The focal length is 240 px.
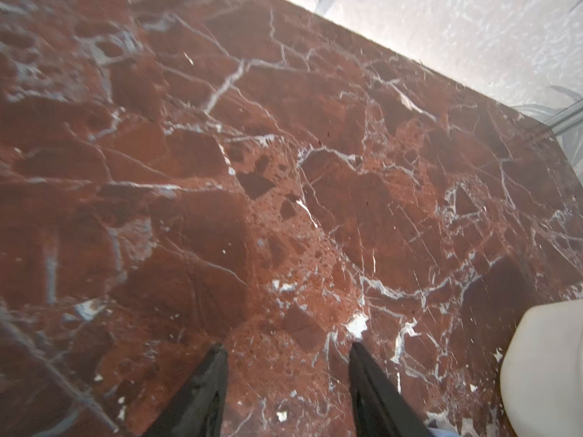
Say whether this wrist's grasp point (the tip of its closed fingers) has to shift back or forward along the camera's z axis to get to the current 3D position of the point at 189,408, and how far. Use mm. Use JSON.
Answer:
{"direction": "back", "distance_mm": 31}

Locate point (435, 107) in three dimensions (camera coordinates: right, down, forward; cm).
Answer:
(21.5, -15.5, 36.9)

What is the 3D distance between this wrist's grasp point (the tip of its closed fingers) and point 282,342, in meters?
0.075

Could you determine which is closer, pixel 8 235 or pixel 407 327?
pixel 8 235

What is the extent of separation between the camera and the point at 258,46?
0.264 m

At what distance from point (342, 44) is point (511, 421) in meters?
0.413

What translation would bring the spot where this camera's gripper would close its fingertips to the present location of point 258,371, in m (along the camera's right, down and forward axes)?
(-0.018, 0.038, 0.058)

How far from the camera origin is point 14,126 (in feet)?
0.487

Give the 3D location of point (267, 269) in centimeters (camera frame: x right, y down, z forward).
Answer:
(-1.8, 3.4, 17.8)

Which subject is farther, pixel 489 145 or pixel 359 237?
pixel 489 145

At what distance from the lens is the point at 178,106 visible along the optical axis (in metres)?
0.198

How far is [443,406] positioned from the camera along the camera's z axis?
0.193 m

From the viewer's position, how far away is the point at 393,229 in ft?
0.794

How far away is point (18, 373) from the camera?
113mm

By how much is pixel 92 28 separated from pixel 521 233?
1.684 feet

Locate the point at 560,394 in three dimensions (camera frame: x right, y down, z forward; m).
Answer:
(0.191, 0.117, 0.177)

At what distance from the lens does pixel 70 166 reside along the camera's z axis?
0.153 metres

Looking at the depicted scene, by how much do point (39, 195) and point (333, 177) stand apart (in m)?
0.212

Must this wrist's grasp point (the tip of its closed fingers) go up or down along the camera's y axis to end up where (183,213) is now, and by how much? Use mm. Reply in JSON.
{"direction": "up", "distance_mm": 54}

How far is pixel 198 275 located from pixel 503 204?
0.399m

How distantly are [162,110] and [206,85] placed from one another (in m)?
0.048

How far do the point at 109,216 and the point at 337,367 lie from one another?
0.579 ft

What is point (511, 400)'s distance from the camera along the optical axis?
20.6 cm

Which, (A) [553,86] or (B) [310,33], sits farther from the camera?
(A) [553,86]

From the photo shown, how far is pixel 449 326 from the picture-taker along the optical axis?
225mm

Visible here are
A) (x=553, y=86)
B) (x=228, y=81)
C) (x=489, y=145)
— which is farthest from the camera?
(x=553, y=86)

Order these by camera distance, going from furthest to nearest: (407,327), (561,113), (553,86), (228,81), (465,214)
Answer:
(561,113), (553,86), (465,214), (228,81), (407,327)
